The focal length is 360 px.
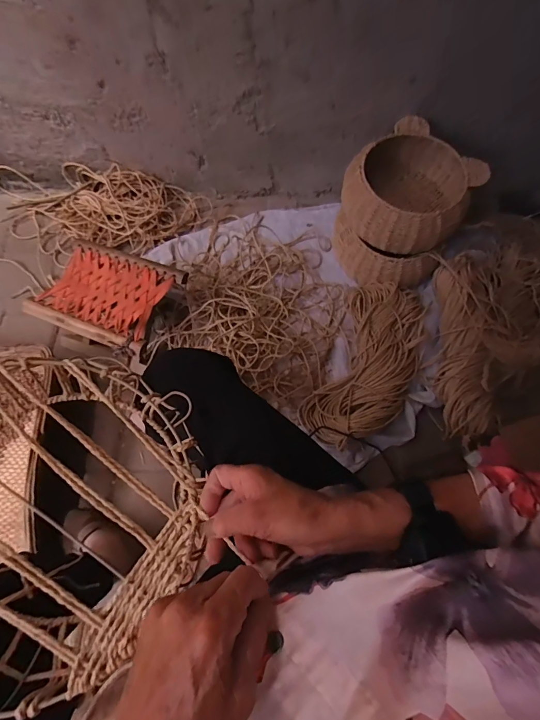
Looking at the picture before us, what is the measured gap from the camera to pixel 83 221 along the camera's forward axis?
108.6 cm

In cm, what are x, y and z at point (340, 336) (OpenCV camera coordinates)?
(19.8, -6.5, 98.5)

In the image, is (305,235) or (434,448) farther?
(305,235)

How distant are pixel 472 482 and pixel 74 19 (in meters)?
1.13

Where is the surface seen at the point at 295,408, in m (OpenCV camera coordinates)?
(0.064, 0.121, 0.882)

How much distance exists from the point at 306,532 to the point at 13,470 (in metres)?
0.85

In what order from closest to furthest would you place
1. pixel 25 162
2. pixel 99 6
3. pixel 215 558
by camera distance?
pixel 215 558, pixel 99 6, pixel 25 162

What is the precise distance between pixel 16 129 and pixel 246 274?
710mm

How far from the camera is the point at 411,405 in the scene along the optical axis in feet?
2.90

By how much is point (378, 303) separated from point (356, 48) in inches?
23.48

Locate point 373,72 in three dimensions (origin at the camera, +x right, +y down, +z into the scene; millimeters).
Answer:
(255, -708, 874)

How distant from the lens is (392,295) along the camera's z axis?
3.218ft

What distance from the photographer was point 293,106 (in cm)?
94.0

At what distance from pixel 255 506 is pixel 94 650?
0.18m

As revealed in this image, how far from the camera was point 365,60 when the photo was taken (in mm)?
855

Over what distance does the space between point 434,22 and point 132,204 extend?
2.932 ft

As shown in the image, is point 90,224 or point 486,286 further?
point 90,224

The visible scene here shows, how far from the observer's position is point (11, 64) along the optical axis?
83.1 centimetres

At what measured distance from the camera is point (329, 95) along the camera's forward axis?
0.93 m

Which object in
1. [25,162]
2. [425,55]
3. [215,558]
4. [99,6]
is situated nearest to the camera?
[215,558]

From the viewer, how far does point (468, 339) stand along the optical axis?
2.838 feet

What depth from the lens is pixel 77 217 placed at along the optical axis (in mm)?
1092
